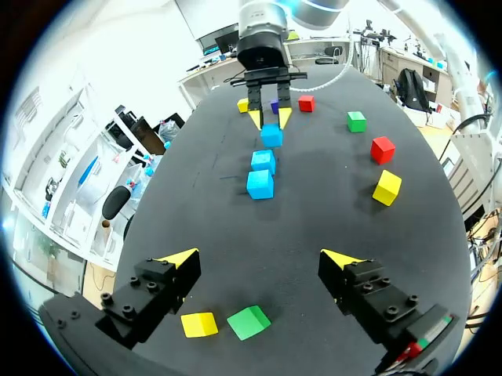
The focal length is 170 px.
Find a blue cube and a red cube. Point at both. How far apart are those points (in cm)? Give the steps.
Blue cube: pixel (260, 180), depth ≈ 22.4 cm
Red cube: pixel (382, 148), depth ≈ 19.0 cm
Offset in the image plane ≈ 18.8 cm
Depth offset = 22.4 - 19.0 = 3.4 cm
Total distance = sqrt(offset in the image plane^2 + depth offset^2) = sqrt(18.8^2 + 3.4^2) = 19.1 cm
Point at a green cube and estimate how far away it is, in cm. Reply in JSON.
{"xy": [356, 121], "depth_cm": 24.2}
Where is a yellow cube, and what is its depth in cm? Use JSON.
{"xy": [389, 183], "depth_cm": 15.9}
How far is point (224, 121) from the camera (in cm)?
42.1
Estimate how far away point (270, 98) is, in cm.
43.2
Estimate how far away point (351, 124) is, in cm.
25.7
